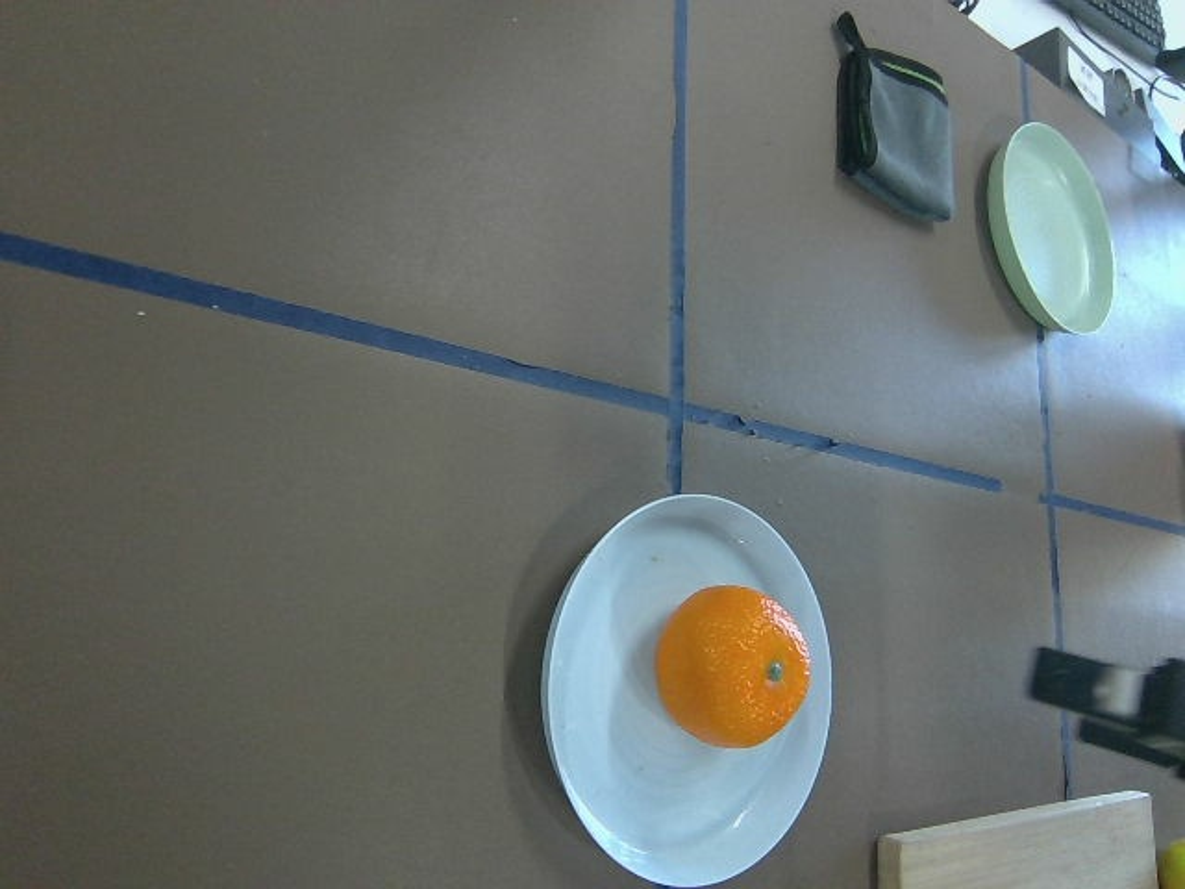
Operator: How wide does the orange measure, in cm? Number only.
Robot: 7.3
